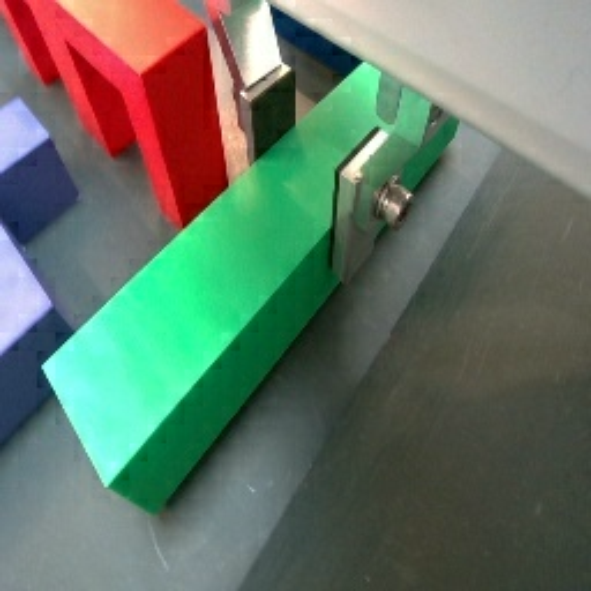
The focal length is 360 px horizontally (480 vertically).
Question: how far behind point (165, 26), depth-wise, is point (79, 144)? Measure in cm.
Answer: 7.2

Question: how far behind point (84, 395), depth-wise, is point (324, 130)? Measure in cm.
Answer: 4.6

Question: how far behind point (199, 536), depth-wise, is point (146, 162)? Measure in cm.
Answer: 3.7

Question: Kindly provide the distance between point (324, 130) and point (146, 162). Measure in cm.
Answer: 8.1

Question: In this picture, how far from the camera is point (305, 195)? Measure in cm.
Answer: 14.4

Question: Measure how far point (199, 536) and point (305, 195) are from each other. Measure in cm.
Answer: 10.3

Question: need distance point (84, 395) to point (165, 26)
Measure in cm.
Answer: 10.1

